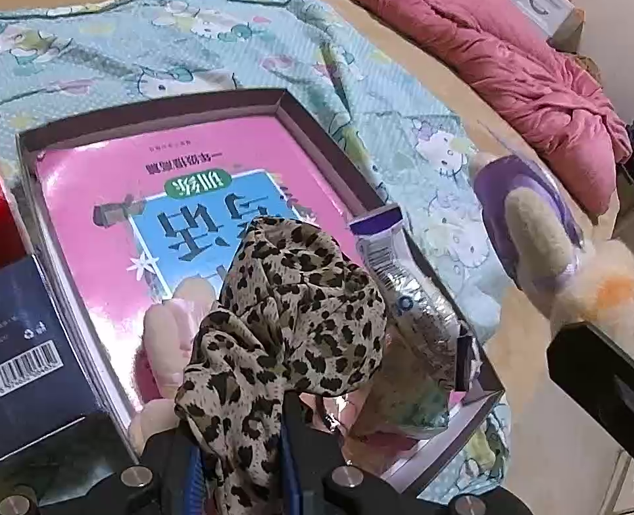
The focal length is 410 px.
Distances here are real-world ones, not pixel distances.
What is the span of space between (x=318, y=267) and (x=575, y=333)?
3.24 inches

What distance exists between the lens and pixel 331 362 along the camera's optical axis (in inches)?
4.54

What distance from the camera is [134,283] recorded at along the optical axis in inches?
8.32

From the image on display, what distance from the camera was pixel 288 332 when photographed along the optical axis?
0.112 metres

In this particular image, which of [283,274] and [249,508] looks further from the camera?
[283,274]

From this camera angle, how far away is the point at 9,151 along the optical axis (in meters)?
0.225

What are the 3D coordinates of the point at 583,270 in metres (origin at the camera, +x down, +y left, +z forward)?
(0.002, -0.080, 0.102)

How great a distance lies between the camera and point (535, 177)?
0.117 metres

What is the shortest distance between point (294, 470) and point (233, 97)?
29.5 centimetres

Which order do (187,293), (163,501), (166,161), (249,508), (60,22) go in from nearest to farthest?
(163,501), (249,508), (187,293), (166,161), (60,22)

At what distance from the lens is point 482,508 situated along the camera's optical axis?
0.216ft

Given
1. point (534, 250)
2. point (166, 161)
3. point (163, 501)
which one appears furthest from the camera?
point (166, 161)

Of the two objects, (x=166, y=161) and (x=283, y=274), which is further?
(x=166, y=161)

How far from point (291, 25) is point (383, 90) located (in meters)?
0.168

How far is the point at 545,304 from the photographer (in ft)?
0.363

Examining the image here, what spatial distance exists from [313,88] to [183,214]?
21.4 cm

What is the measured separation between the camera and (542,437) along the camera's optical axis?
313 millimetres

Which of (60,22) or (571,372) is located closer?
(571,372)

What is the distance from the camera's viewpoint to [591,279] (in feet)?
0.322

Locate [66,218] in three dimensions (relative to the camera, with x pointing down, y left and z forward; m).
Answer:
(-0.027, 0.149, 0.209)

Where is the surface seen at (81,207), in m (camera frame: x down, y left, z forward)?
(-0.034, 0.143, 0.218)

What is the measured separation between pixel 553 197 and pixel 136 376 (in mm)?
202

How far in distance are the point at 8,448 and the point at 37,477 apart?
6.8 cm
